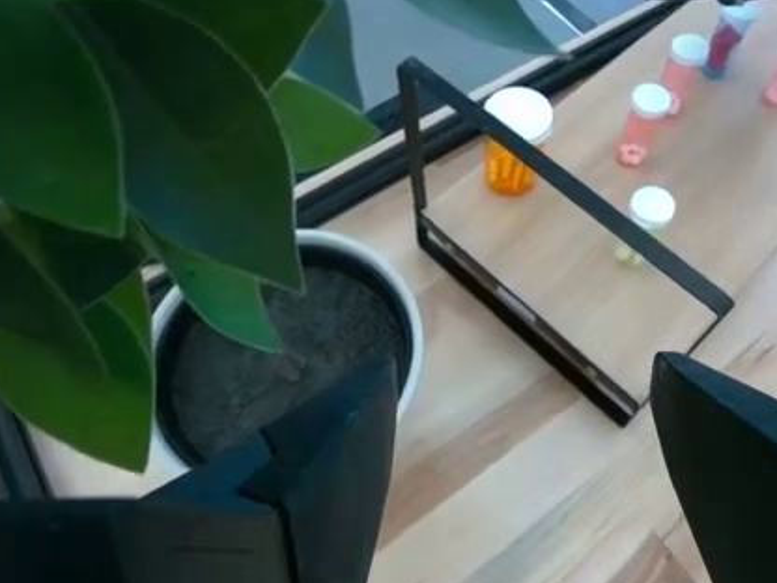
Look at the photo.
<question>Moving the bottle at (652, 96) toward the plant pot at (228, 385): is that a move to the left or to the right in this view?</question>
<answer>Left.</answer>
<question>Right or left — which way should the gripper go to line up with the white pot at (310, 240)?</question>
<answer>Left.</answer>
<question>Which horizontal direction in the frame leads the bottle to the round white cap at (520, 105)?</question>
<answer>Left.</answer>
<question>When the bottle is moved to the plant pot at (228, 385), is the motion up or down in the image?</question>
<answer>Down.</answer>
<question>Would advancing the gripper 100 mm along its pointing direction carry the fingertips beyond the point level with the bottle? Return a boolean.</question>
<answer>False</answer>
<question>Which direction in the image, down or up, should the bottle be moved toward the white pot at (310, 240)?</question>
<answer>Down.</answer>
<question>In the image, should the round white cap at (520, 105) move up or down to reach the white pot at (310, 240)?</question>
<answer>Down.</answer>
